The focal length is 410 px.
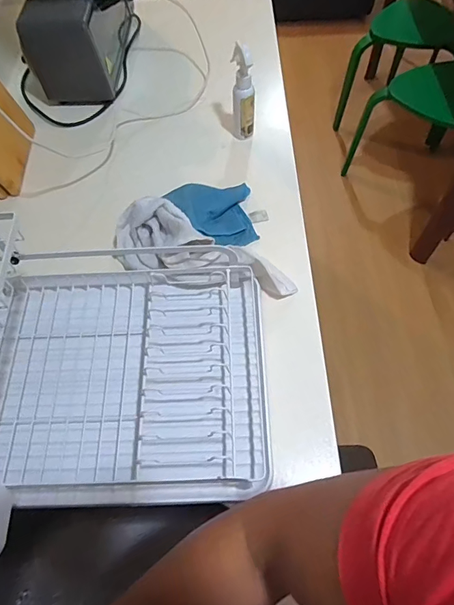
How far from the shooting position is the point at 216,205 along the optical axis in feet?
2.162

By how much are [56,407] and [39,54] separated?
621 mm

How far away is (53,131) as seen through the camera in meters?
0.770

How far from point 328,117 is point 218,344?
1.675m

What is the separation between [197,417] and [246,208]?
347mm

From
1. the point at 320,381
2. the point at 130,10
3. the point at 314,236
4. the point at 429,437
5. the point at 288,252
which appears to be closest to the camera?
the point at 320,381

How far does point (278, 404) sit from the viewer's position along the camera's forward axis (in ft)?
1.818

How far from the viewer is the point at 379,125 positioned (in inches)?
74.38

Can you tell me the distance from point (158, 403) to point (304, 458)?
195 mm

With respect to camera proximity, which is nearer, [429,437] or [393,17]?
[429,437]

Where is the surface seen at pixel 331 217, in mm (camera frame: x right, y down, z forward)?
(402, -327, 1571)

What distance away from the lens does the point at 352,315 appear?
1467 mm

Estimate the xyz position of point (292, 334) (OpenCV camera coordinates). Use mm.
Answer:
(94, 45, 588)

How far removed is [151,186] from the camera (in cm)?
79.3

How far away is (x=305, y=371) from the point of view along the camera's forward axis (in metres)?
0.567

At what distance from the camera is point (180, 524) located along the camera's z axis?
70.9 cm

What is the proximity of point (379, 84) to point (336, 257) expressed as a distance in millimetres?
1112

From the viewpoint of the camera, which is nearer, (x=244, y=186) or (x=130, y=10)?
(x=244, y=186)

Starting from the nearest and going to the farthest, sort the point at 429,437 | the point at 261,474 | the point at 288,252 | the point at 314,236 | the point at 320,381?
the point at 261,474
the point at 320,381
the point at 288,252
the point at 429,437
the point at 314,236

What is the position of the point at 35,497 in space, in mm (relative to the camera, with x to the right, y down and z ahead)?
(-229, 232, 493)

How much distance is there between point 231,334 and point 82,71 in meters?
0.575

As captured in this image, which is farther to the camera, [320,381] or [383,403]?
[383,403]

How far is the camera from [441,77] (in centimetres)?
162.1
